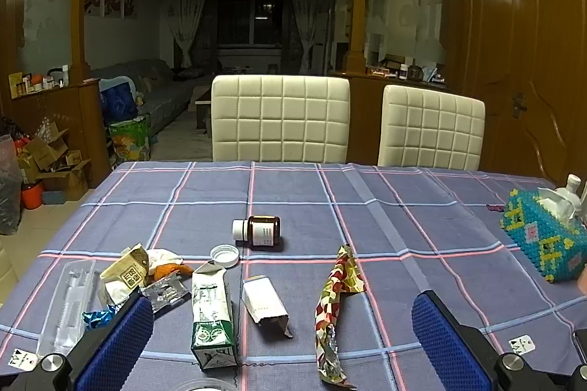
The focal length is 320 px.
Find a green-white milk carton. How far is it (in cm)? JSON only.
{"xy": [211, 318], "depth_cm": 28.2}
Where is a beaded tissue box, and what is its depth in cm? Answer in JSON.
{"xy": [544, 234], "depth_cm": 41.1}
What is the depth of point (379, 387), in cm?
27.1
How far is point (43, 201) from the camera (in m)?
1.991
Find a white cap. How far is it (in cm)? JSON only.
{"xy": [224, 255], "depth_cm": 44.0}
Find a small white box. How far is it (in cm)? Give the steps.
Location: (266, 304)
Opposite edges: (251, 318), (282, 301)
Size in the image = sqrt((282 - 251)**2 + (318 - 301)**2) = 35 px
Actual size ~ 3.8 cm
Distance = focal length * actual size / size in the image = 320 * 3.8 / 35 = 34.7 cm
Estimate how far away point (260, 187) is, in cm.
64.5
